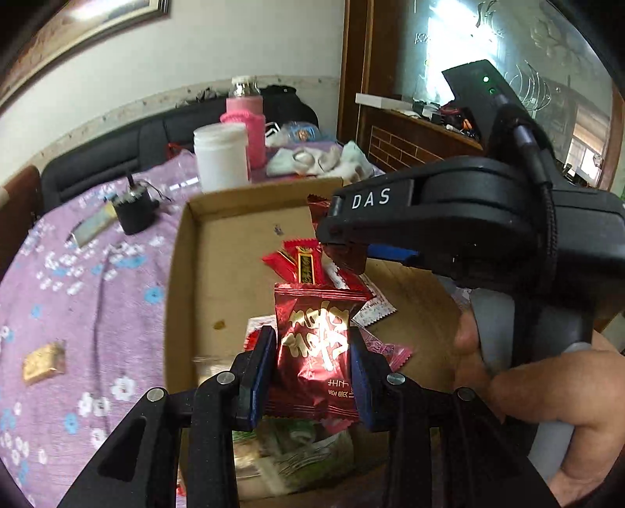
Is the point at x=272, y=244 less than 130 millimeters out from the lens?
no
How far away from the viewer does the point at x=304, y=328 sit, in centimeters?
10.8
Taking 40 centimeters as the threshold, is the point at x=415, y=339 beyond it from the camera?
no
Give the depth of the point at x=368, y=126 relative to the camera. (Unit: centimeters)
111.4
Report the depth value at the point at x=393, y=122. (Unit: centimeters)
91.9
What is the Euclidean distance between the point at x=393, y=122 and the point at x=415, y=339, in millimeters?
1096
